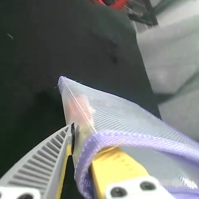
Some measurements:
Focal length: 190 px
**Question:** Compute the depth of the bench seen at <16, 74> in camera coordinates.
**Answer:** 11.2 inches from the camera.

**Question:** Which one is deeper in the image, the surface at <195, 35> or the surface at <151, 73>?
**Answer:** The surface at <151, 73> is deeper.

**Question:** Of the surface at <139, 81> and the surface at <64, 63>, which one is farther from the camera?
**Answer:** The surface at <139, 81>, I'd say.

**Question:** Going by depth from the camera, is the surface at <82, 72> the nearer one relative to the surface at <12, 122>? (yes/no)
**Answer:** No

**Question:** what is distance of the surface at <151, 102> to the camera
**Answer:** It's roughly 19.3 inches from the lens.

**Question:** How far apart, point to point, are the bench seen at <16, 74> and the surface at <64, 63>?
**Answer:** My estimate is 3.8 inches.

